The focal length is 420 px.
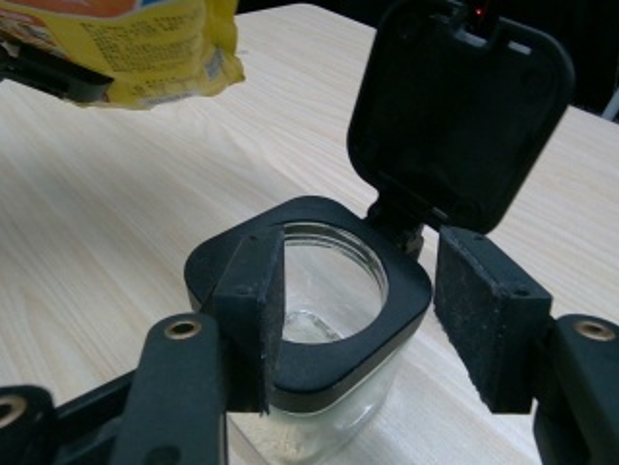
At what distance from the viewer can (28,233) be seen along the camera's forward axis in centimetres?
26.8

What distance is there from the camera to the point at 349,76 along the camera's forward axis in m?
0.477

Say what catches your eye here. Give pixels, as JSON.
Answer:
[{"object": "jar", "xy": [312, 320]}]

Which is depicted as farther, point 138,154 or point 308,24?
point 308,24

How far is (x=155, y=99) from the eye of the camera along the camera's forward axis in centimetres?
23.5

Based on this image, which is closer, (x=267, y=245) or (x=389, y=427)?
(x=267, y=245)

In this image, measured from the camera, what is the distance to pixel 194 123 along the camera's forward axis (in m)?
0.379

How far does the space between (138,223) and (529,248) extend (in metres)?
0.271

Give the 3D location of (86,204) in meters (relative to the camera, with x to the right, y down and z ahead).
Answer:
(-0.152, -0.019, 0.292)

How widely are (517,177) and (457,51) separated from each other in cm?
4.7

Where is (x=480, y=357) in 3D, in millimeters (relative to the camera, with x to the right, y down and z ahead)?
(33, 24, 80)

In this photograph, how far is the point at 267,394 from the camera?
0.078 m

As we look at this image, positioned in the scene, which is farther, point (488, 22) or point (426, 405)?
point (426, 405)

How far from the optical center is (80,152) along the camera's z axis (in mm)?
334

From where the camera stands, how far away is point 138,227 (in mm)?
279

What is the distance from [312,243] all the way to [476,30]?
0.100m

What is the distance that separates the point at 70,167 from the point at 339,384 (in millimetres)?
285

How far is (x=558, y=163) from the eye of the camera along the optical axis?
1.245ft
